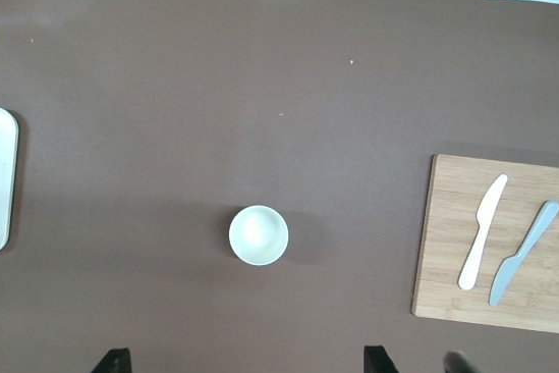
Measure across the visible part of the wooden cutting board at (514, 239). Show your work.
Physical size: about 23.4 cm
Edges: (504, 325), (523, 164)
Size in the image = sqrt((523 - 504)^2 + (325 - 164)^2) = 162 px
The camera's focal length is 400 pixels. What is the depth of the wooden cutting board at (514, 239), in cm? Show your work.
Depth = focal length * physical size / size in the image = 400 * 23.4 / 162 = 57.8 cm
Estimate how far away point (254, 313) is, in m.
0.591
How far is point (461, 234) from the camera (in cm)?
56.4
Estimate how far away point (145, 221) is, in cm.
58.9
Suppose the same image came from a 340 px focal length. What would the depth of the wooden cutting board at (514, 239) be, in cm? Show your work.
Depth = focal length * physical size / size in the image = 340 * 23.4 / 162 = 49.1 cm
